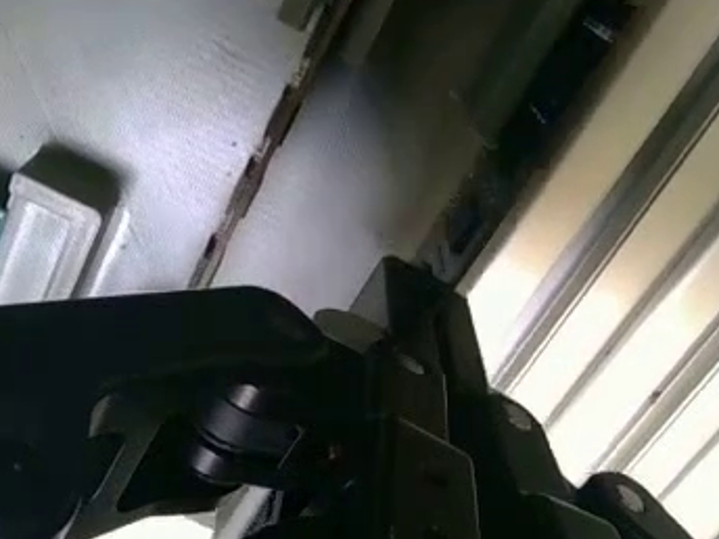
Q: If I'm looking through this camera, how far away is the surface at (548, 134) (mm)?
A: ~145 mm
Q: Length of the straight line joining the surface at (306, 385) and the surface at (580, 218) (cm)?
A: ~8.8 cm
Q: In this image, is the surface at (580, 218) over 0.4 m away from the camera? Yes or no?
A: No
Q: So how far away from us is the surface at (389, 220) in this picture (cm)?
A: ~16.8 cm
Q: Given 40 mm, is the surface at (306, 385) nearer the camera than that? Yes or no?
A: No
